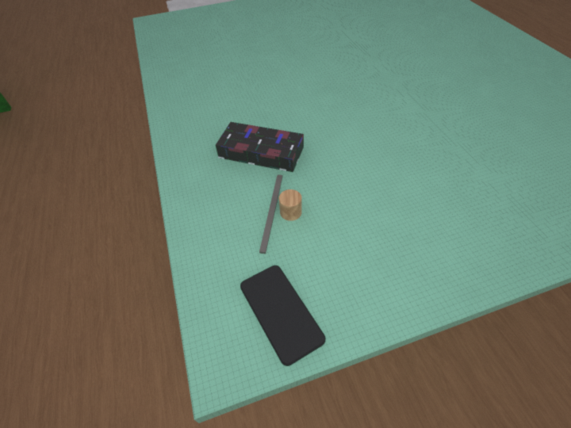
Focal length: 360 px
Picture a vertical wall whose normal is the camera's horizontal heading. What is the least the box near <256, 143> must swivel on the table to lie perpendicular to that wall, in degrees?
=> 70°.
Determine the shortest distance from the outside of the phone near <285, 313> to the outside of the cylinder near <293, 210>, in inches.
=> 3.7 inches.
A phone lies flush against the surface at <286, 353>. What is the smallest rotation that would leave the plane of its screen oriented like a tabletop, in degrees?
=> 0°.
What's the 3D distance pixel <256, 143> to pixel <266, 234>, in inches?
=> 7.9 inches.
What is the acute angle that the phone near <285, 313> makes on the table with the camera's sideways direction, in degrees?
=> 60°.
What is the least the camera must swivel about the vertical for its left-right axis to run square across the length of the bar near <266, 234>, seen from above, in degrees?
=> 11°.
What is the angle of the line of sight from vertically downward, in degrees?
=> 39°.
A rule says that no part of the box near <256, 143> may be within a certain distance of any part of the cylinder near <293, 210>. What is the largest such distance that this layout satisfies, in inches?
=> 3.2 inches.
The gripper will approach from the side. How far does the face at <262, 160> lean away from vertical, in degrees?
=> 0°.
